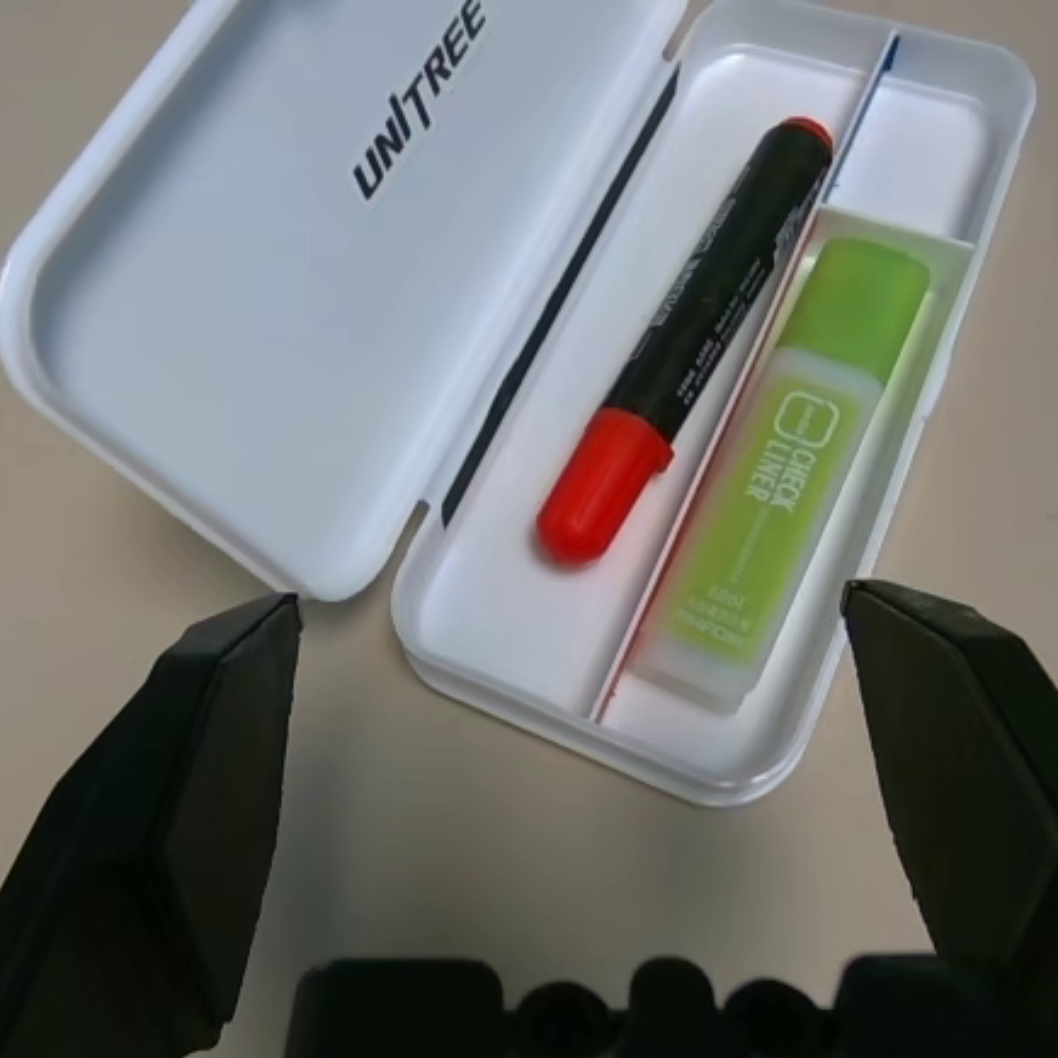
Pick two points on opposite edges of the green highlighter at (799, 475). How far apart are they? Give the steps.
Physical span ≈ 2.5 cm
Opposite edges: (726, 444), (839, 493)
Span in the image = √((839 - 726)² + (493 - 444)²) = 123 px
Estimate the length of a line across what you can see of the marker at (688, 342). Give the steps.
Physical span ≈ 1.8 cm
Opposite edges: (650, 320), (719, 361)
Span in the image = √((719 - 650)² + (361 - 320)²) = 80 px
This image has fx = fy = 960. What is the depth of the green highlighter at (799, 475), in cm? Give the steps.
Distance from the camera = focal length × physical span / span in the image = 960 × 2.5 / 123 = 19.5 cm
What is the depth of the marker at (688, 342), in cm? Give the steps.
Distance from the camera = focal length × physical span / span in the image = 960 × 1.8 / 80 = 21.6 cm
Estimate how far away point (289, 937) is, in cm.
17.9
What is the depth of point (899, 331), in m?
0.210
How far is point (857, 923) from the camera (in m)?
0.172
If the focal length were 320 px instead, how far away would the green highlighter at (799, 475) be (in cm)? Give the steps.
Distance from the camera = focal length × physical span / span in the image = 320 × 2.5 / 123 = 6.5 cm
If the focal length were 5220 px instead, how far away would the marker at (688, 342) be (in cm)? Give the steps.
Distance from the camera = focal length × physical span / span in the image = 5220 × 1.8 / 80 = 117.5 cm
